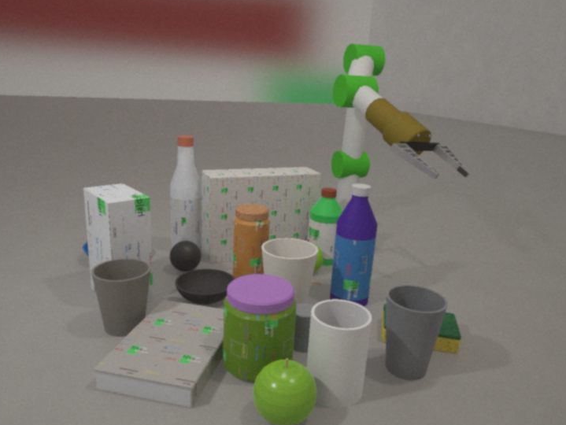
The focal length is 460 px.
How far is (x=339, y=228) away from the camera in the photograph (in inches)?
28.49

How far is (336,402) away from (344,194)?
0.678m

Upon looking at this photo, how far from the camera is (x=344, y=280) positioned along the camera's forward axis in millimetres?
734

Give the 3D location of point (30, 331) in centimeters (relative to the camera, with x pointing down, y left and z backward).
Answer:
(16.4, 34.7, -63.5)

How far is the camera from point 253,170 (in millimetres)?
919

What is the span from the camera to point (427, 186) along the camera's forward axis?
5.393ft

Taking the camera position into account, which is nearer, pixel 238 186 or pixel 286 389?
pixel 286 389

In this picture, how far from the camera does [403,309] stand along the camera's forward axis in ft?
1.774

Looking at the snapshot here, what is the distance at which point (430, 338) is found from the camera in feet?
1.806

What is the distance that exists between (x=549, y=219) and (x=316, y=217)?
0.818m

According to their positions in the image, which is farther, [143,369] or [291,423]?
[143,369]

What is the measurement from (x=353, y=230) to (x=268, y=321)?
9.51 inches

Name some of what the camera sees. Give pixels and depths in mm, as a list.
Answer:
- ball [185, 256]: 816 mm
- mug [338, 351]: 498 mm
- box [257, 187]: 880 mm
- cup [121, 294]: 607 mm

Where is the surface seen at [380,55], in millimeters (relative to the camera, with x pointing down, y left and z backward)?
(-351, -219, -1031)

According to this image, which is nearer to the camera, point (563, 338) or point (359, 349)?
point (359, 349)

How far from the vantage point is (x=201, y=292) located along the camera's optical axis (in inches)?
30.03

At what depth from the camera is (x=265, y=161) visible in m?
1.914

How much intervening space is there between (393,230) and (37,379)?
2.754 feet
